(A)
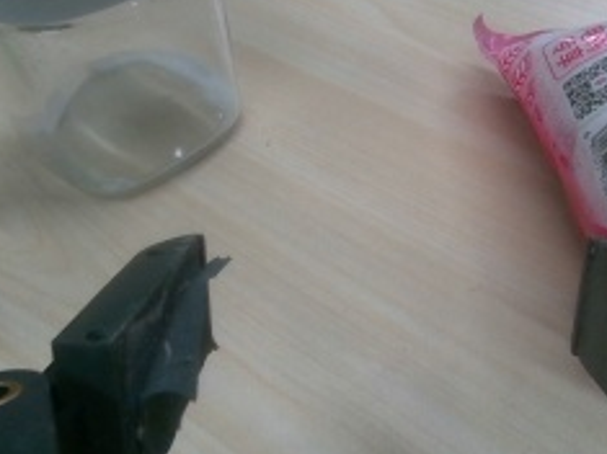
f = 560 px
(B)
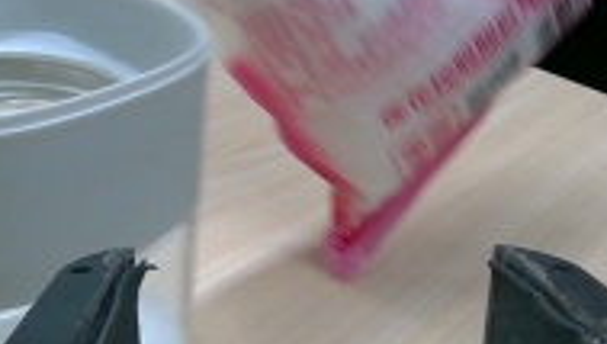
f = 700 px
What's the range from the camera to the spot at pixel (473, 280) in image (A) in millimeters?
Around 175 millimeters
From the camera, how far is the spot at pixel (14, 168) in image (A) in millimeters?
Around 221 millimeters
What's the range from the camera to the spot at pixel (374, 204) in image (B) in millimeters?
Around 235 millimeters
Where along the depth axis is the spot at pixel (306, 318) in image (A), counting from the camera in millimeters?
Around 170 millimeters
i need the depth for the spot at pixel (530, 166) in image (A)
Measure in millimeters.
Around 205 millimeters
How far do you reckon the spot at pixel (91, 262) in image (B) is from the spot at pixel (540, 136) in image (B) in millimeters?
Around 303 millimeters
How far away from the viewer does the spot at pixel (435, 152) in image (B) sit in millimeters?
Around 225 millimeters
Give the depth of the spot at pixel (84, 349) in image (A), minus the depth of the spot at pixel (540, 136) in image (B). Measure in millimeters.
-306 millimeters
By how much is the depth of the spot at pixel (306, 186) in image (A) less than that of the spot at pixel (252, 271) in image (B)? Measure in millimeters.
42 millimeters
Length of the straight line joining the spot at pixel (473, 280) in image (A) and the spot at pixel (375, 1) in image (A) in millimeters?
Around 171 millimeters
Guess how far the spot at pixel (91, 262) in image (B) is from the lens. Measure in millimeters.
Around 116 millimeters
